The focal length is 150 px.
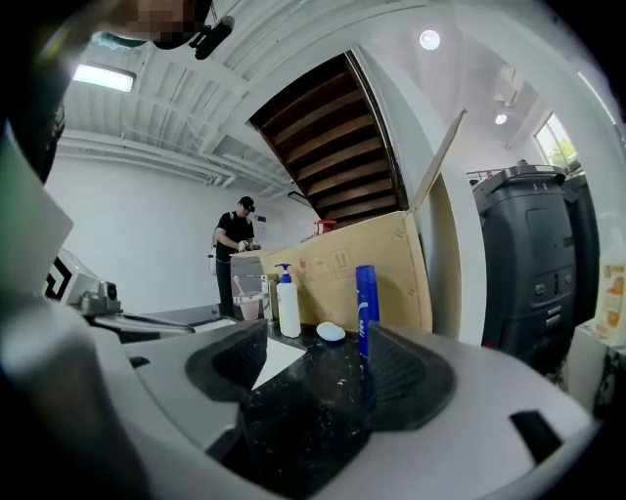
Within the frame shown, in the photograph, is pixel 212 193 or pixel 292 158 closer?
pixel 292 158

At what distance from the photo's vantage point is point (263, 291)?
18.56 inches

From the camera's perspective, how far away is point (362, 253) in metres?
0.32

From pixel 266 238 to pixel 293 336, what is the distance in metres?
3.09

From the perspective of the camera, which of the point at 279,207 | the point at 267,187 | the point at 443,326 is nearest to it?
the point at 443,326

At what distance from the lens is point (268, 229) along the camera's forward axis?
3289mm

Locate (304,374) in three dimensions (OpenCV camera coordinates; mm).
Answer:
(-17, 223, 217)

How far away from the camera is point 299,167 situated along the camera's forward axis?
1.99m

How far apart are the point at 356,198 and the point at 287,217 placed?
206.7 cm

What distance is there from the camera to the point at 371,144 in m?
1.44

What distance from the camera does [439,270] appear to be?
0.67m

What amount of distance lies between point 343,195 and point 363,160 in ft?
2.03

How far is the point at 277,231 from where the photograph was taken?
3.48 m

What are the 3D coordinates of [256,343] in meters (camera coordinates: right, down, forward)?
(-0.033, 0.053, 0.073)

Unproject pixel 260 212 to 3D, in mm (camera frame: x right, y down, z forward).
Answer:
(-1215, -841, 3174)

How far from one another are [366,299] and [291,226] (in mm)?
3567

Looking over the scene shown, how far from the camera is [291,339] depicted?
1.158ft

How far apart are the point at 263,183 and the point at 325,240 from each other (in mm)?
3096

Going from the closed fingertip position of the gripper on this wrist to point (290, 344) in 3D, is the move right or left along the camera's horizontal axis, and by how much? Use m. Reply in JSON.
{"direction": "left", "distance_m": 0.052}

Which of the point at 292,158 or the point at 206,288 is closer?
the point at 292,158

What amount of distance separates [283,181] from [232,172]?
3.319 ft

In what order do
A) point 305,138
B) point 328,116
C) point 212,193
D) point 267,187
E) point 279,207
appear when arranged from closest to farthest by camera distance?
1. point 328,116
2. point 305,138
3. point 212,193
4. point 267,187
5. point 279,207

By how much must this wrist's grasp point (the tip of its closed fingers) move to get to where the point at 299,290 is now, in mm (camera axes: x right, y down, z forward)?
(-39, 74, 340)

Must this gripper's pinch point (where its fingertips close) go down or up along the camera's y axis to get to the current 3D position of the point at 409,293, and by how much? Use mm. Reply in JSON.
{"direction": "down", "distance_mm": 39}

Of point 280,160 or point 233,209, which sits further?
point 233,209

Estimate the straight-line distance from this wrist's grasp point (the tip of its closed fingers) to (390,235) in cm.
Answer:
25.0

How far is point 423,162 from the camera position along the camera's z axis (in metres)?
0.60
